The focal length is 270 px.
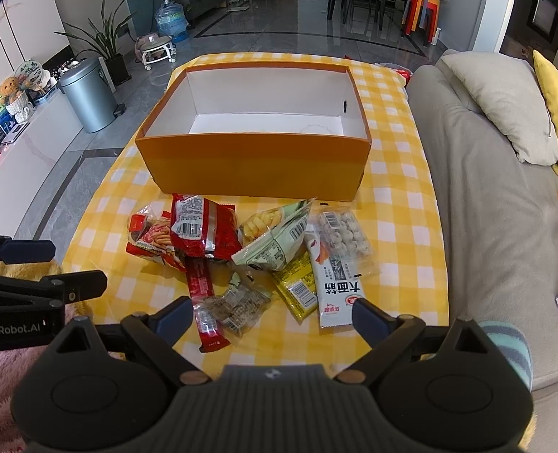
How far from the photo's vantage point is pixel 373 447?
33mm

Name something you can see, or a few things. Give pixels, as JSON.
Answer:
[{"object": "clear packet", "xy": [238, 307]}]

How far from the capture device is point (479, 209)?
443 mm

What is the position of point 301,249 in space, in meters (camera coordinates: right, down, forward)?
(0.028, 0.029, 0.329)

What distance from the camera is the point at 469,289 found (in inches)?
16.27

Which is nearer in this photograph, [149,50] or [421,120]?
[421,120]

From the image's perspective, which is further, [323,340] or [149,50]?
[149,50]

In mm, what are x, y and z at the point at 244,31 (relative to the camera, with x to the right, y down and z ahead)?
(-295, -1772, 1939)

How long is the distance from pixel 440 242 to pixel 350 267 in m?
0.158

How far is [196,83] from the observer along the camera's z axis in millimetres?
434

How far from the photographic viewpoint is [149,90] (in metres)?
1.377

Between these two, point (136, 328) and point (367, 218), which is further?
point (367, 218)

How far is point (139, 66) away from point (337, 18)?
2.098 meters

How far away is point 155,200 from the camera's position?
38.5cm

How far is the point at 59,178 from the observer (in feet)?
3.309

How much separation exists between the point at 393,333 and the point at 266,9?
357.5 cm

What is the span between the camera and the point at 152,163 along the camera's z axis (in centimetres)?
33.2

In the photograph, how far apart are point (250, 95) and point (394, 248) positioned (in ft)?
1.199
